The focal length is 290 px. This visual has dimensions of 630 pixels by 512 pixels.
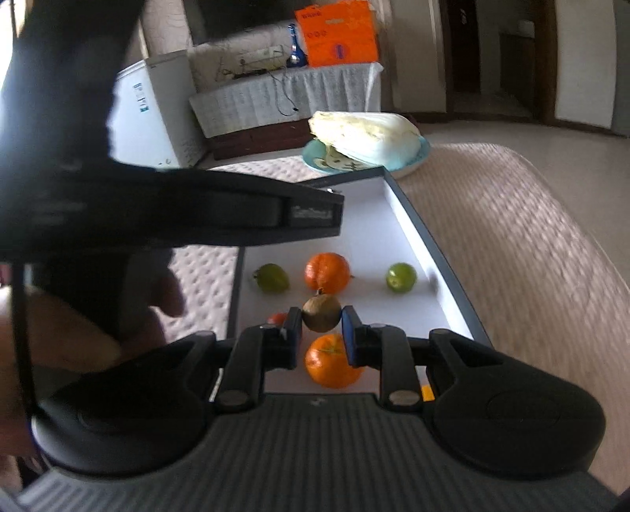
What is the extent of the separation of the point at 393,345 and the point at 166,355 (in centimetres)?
6.7

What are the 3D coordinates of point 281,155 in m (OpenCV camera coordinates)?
(-0.236, -0.544, 1.757)

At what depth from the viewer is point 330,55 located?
141.3 cm

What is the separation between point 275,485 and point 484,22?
11.777ft

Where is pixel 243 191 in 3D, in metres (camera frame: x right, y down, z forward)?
(-0.023, -0.015, 0.084)

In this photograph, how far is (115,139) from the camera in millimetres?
1591

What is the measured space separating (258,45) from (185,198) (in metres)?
2.201

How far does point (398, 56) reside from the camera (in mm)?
1635

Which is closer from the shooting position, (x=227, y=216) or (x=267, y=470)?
(x=267, y=470)

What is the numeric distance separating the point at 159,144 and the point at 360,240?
5.948 feet

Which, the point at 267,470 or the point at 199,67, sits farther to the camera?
the point at 199,67

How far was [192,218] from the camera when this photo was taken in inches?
2.95

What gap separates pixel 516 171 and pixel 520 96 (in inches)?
110.04

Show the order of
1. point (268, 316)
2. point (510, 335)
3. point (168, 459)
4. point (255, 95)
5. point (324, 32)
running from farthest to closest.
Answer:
point (255, 95)
point (324, 32)
point (268, 316)
point (510, 335)
point (168, 459)

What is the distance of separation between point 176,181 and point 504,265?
28.8cm

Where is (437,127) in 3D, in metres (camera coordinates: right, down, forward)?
(0.845, -0.833, 1.870)

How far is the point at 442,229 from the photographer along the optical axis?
30.9cm

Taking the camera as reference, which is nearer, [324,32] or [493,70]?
[324,32]

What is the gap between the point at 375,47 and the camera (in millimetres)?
1317

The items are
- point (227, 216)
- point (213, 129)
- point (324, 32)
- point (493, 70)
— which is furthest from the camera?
point (493, 70)

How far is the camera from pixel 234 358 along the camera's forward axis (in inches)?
2.91

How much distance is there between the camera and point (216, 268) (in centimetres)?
32.3

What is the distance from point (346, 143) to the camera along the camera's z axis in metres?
0.422
